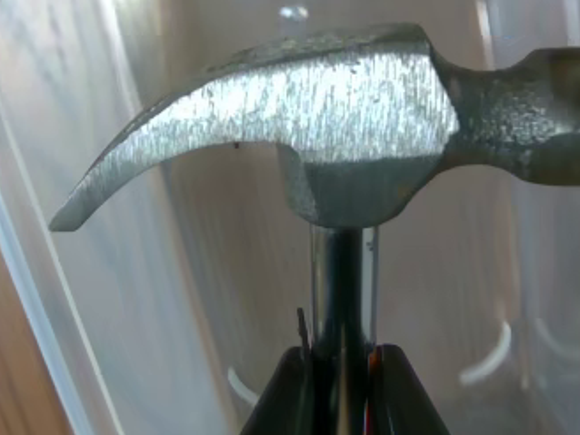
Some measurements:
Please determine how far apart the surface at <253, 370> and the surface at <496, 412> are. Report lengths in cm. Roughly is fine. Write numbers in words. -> Thirteen centimetres
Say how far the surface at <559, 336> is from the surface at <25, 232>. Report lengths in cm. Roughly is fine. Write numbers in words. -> Twenty-seven centimetres
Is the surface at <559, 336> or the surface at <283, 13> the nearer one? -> The surface at <283, 13>
